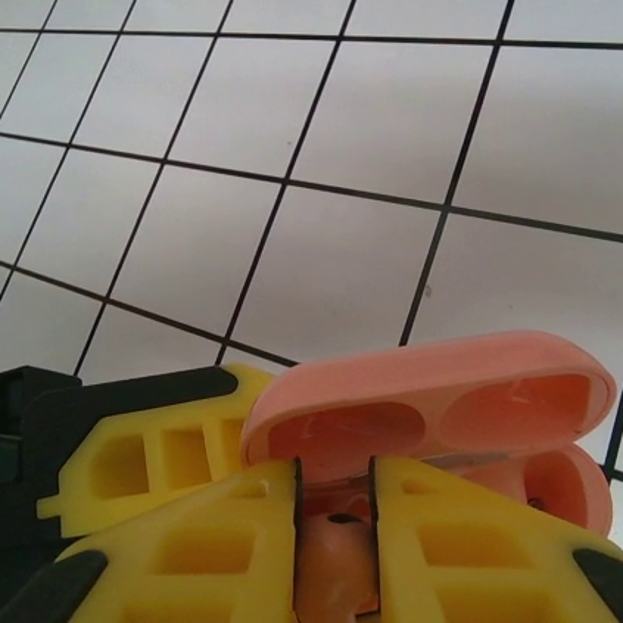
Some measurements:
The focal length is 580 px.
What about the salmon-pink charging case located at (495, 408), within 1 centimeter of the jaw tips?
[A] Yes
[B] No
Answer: B
